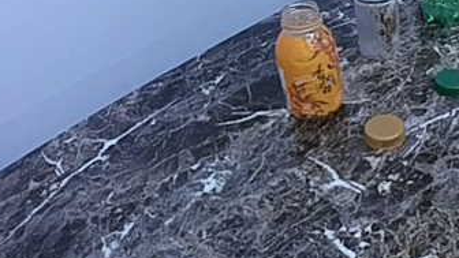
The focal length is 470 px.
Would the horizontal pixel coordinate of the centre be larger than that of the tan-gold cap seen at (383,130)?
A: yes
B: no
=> B
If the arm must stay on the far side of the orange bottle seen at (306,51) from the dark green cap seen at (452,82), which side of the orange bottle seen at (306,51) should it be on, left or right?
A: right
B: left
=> B
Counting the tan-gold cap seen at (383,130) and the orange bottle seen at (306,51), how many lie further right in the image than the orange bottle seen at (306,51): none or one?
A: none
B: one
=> B
